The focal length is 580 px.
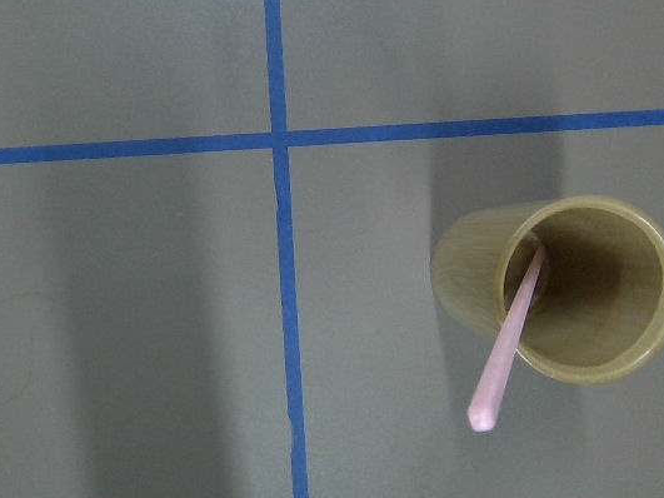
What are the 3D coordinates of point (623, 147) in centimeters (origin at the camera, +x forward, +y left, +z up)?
(38.3, -19.0, 6.7)

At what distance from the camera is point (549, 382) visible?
389 mm

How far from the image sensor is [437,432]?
15.21 inches

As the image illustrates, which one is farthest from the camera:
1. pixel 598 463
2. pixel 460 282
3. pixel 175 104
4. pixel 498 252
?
pixel 598 463

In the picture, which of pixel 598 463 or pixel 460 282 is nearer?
pixel 460 282

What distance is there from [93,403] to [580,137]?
14.28 inches

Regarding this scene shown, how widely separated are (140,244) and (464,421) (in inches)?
9.53

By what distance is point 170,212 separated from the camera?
37.0cm

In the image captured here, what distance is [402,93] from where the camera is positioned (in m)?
0.373

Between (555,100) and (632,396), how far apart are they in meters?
0.202

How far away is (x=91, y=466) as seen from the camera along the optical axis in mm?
376

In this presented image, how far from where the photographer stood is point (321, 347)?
1.245 feet

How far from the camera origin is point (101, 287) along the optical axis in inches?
14.57

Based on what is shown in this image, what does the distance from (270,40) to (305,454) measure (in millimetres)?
270

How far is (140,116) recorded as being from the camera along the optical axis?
1.198 ft

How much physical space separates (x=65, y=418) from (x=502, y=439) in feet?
0.945

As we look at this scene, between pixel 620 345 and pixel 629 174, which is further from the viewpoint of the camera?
pixel 629 174

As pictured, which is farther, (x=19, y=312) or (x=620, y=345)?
(x=19, y=312)

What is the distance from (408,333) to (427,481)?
0.328ft

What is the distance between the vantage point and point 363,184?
37.5 centimetres

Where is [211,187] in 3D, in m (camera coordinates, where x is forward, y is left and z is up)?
(0.370, 0.077, 0.040)

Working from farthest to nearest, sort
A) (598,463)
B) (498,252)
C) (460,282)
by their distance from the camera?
(598,463)
(460,282)
(498,252)

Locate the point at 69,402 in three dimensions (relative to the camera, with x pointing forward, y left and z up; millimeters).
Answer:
(373, 172, -100)
